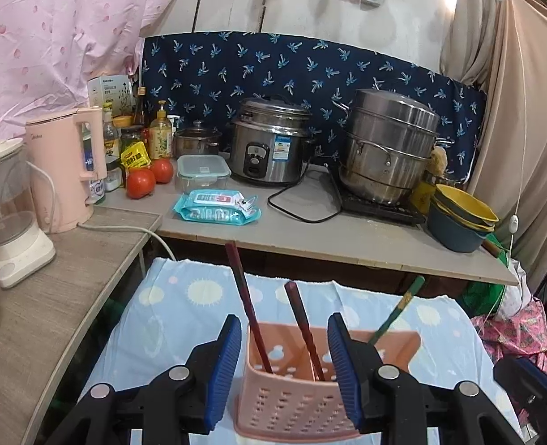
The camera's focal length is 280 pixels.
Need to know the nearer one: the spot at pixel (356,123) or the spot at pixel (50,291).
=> spot at pixel (50,291)
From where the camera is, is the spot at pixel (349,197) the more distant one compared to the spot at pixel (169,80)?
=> No
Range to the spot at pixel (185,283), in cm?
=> 45.9
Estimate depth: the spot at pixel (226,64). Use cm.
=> 92.1
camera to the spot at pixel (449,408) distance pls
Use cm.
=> 5.4
